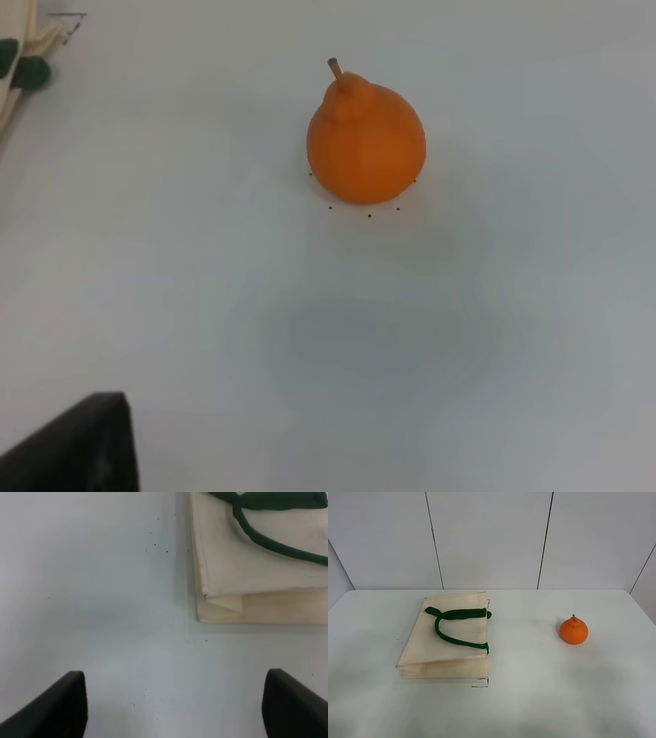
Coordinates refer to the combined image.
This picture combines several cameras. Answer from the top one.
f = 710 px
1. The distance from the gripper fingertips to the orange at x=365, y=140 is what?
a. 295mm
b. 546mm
a
